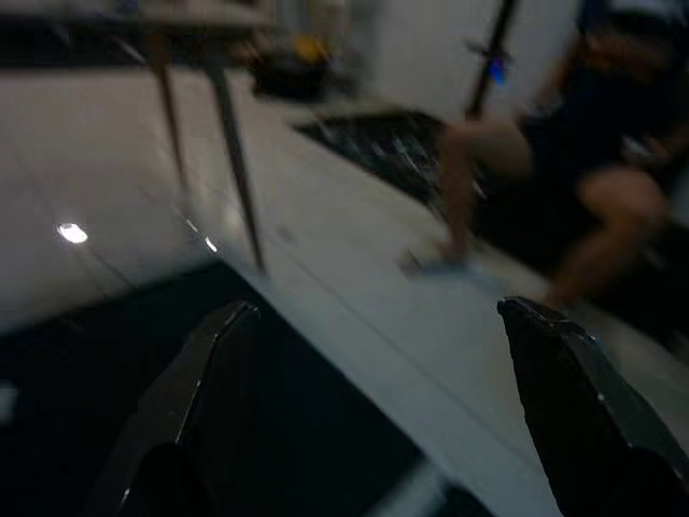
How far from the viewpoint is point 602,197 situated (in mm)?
1102

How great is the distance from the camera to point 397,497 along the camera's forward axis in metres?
0.81

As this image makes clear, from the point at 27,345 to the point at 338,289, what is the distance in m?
0.72

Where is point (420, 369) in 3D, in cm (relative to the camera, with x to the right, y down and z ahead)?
(17.4, 27.1, 105.0)

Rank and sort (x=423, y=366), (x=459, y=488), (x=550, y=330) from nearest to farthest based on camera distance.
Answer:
(x=550, y=330) → (x=459, y=488) → (x=423, y=366)

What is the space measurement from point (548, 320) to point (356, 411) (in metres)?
0.89

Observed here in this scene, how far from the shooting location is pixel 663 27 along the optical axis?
1.01 metres

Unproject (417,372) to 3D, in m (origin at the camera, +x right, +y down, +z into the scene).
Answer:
(0.165, 0.274, 1.042)

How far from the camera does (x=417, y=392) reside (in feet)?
3.27

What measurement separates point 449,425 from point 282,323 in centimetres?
45.1

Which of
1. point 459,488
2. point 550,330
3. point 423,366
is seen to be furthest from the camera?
point 423,366

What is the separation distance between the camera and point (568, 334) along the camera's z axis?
8.6cm

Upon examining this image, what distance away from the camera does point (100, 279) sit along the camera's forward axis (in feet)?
3.62

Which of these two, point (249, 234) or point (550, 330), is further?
point (249, 234)

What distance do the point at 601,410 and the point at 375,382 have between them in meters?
0.96

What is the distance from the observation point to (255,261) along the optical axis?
1207 millimetres

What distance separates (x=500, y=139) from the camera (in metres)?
1.22

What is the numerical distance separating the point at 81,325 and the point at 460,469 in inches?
34.05

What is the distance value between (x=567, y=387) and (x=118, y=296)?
115.3cm

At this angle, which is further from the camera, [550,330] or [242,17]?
[242,17]

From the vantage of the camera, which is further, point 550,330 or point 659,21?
point 659,21

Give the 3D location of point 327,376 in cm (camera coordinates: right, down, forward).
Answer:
(-4.4, 26.9, 98.6)

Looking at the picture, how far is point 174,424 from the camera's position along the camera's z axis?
6.7cm
